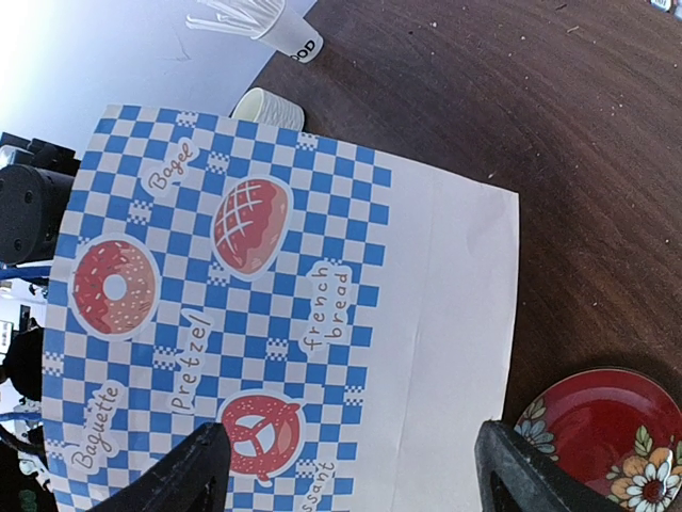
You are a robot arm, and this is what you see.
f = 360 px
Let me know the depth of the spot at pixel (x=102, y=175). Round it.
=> Around 13 centimeters.
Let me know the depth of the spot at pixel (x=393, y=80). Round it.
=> Around 45 centimeters.
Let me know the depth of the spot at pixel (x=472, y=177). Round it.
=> Around 35 centimeters.
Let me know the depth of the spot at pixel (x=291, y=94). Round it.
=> Around 60 centimeters.
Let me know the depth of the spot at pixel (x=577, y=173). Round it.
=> Around 28 centimeters.
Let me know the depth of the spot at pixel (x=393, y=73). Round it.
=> Around 45 centimeters.
